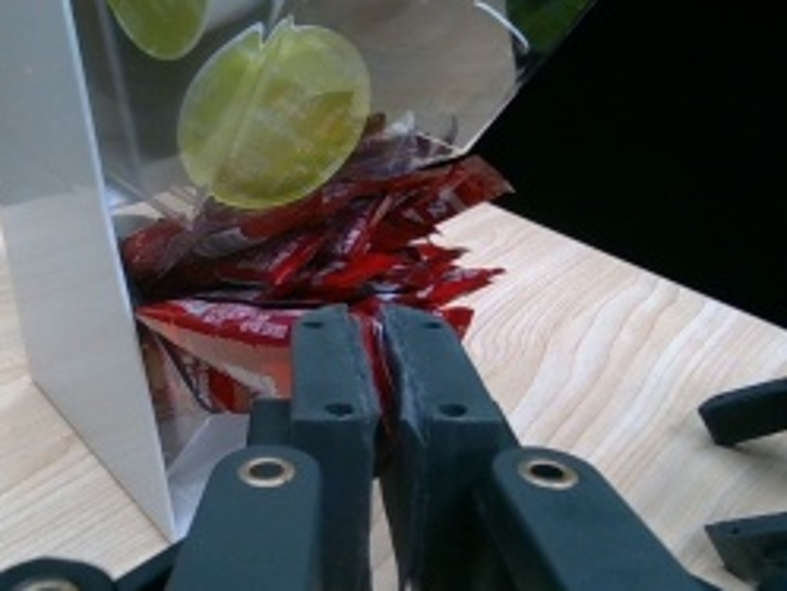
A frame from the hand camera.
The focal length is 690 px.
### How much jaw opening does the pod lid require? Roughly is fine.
around 51mm

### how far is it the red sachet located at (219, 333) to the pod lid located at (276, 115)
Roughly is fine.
around 56mm

